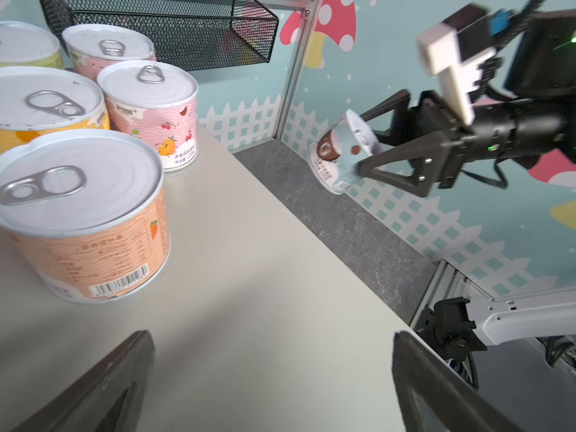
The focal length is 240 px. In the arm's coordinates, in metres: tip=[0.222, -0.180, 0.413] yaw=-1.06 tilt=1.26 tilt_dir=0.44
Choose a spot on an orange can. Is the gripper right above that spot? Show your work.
Orange can: at (72, 191)
Going straight down, the gripper lands at: (246, 383)
Gap right in the image: about -0.098 m
Gap up in the image: about 0.057 m
Image right, in the arm's axes = (cos(yaw), sin(yaw)) = (cos(-1.06), sin(-1.06)) = (0.489, -0.872)
Image up, in the arm's axes = (-sin(yaw), cos(yaw)) = (0.872, 0.489)
Move = gap right * image right + gap up * image up = -0.098 * (0.489, -0.872) + 0.057 * (0.872, 0.489) = (0.002, 0.113) m
Target = tip + move = (0.222, -0.180) + (0.002, 0.113) = (0.224, -0.067) m
Distance to move = sqrt(0.002^2 + 0.113^2) = 0.113 m
Lined up (within 0.02 m)? 0.113 >= 0.02, so no
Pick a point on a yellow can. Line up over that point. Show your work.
Yellow can: at (14, 104)
Going straight down, the gripper lands at: (246, 383)
Gap right in the image: about -0.158 m
Gap up in the image: about 0.116 m
Image right, in the arm's axes = (cos(yaw), sin(yaw)) = (cos(-1.06), sin(-1.06)) = (0.489, -0.872)
Image up, in the arm's axes = (-sin(yaw), cos(yaw)) = (0.872, 0.489)
Move = gap right * image right + gap up * image up = -0.158 * (0.489, -0.872) + 0.116 * (0.872, 0.489) = (0.024, 0.195) m
Target = tip + move = (0.222, -0.180) + (0.024, 0.195) = (0.246, 0.015) m
Distance to move = sqrt(0.024^2 + 0.195^2) = 0.196 m
Lined up before the move (within 0.02 m)? 0.196 >= 0.02, so no
